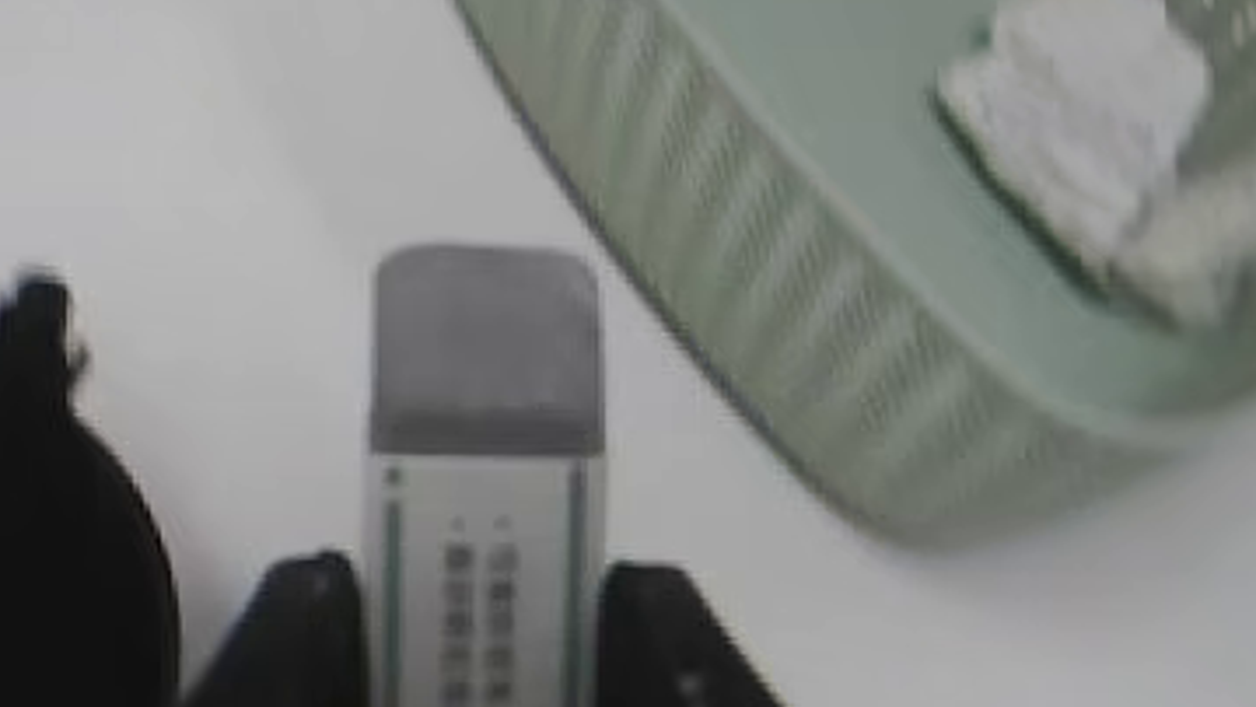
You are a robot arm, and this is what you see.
What is the depth value of the pen holder at column 54, row 666? No need to be exact. Reply in plain English. Depth: 0.24 metres.
I'm wondering whether the grey eraser at column 488, row 334 is less wide than 0.03 metres. Yes or no? yes
